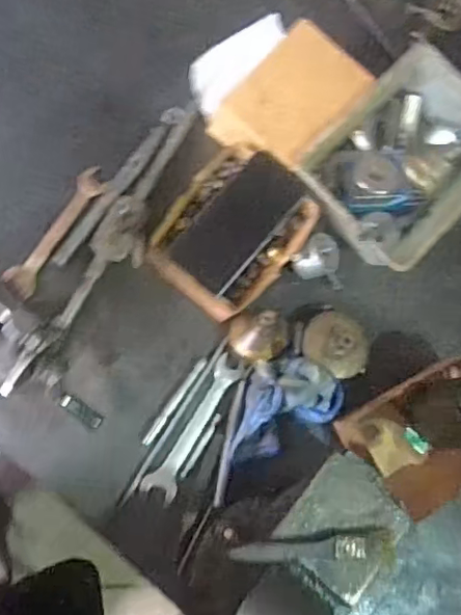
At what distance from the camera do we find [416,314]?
2.635ft

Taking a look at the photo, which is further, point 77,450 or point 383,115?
point 383,115

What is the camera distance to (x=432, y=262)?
804mm

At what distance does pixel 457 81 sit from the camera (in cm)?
78.8

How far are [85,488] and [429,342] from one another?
1.485 feet

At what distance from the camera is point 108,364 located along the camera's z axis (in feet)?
2.210

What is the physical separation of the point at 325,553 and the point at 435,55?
0.594m

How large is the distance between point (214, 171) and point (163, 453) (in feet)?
1.069

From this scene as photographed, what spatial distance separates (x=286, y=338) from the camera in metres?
0.715

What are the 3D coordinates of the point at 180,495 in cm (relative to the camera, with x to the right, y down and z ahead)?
(-5.5, 20.2, 66.0)

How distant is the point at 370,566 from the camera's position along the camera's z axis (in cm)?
58.5

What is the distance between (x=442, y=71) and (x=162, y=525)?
0.636 m

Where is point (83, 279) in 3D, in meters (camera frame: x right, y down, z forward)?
(-0.165, -0.031, 0.676)

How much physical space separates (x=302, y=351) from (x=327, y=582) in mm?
241

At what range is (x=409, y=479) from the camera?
72.7 cm

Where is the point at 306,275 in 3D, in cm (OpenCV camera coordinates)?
(8.6, -3.6, 71.8)

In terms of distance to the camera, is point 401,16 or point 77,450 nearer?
point 77,450

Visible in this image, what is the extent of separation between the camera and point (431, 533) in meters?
0.732

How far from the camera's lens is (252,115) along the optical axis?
749mm

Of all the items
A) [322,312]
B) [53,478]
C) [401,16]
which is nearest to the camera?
[53,478]

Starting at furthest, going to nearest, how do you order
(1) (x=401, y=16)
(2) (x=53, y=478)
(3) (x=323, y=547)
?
1. (1) (x=401, y=16)
2. (2) (x=53, y=478)
3. (3) (x=323, y=547)

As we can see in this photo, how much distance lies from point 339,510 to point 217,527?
0.442 ft
